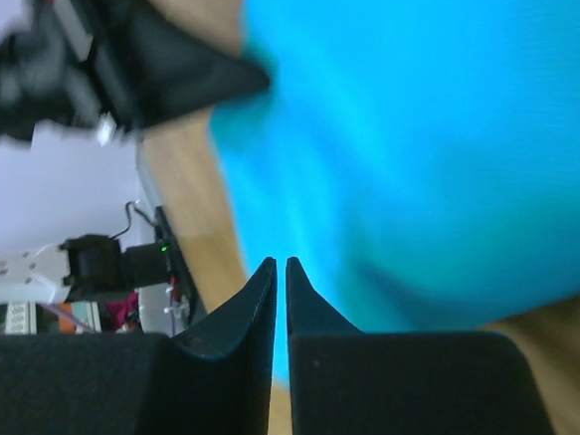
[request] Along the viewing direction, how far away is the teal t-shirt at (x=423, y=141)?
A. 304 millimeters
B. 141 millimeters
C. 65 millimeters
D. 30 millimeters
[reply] B
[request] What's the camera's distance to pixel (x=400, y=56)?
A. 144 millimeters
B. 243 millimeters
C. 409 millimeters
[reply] A
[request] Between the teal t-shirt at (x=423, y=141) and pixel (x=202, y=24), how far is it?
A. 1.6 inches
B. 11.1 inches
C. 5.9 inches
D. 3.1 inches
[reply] B
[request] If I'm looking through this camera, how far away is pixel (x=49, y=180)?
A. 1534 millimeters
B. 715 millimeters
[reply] B
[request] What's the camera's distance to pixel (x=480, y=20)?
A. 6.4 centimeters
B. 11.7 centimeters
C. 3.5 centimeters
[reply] B
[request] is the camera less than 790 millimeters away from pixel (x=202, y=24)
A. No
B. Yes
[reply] B
